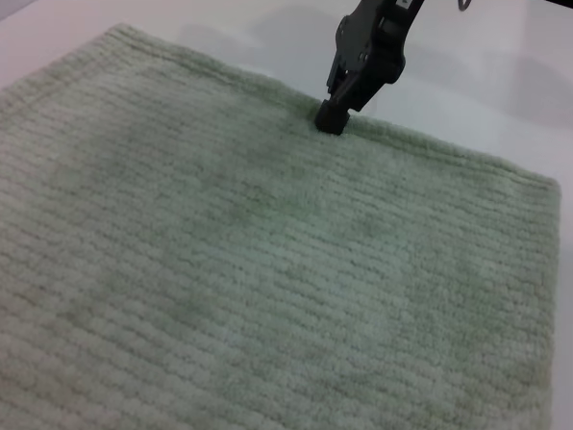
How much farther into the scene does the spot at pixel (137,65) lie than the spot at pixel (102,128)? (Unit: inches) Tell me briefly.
Around 2.2 inches deeper.
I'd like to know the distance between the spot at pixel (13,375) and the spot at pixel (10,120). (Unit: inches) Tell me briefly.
Straight line: 7.1 inches.
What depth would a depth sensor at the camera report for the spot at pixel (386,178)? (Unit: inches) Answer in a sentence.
The depth is 15.4 inches.
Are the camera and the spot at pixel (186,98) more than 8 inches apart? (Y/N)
Y
